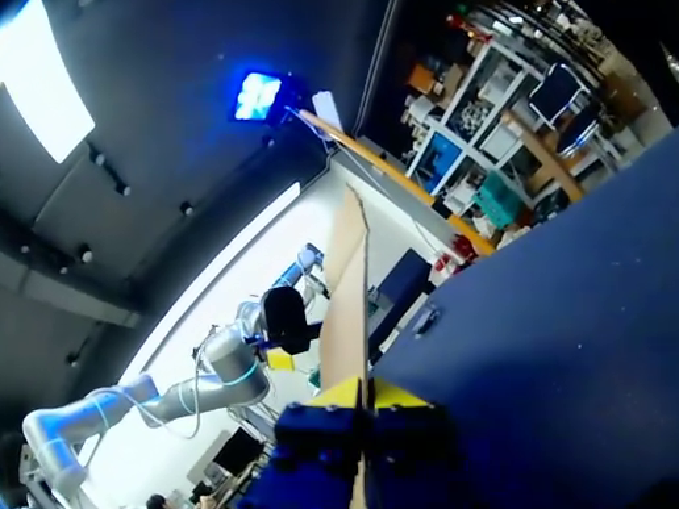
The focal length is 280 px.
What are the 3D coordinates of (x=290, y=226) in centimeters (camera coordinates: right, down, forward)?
(-66.4, -37.3, 366.1)

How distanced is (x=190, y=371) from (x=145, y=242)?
1661 mm

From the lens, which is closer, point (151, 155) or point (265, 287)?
point (151, 155)

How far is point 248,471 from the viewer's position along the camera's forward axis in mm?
1267

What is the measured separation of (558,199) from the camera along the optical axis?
178.5cm

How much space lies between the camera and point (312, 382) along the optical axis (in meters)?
2.668

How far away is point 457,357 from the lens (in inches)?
14.39

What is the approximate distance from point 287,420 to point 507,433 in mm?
204

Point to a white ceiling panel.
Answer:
(46,92)

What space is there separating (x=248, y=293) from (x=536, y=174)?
349.2 cm

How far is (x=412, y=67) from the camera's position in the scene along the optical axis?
2.527 metres

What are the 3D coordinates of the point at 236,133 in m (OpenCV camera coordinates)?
(-1.211, -1.406, 2.823)

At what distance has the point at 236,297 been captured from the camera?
3254 mm

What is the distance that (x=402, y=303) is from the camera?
56.12 inches

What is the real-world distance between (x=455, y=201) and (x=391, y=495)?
337.9 centimetres

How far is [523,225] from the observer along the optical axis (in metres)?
2.246

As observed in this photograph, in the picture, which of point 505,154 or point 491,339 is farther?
point 505,154

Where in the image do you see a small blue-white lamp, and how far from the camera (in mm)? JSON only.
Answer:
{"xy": [261, 95], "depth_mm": 1015}

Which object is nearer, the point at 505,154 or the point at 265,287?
the point at 505,154
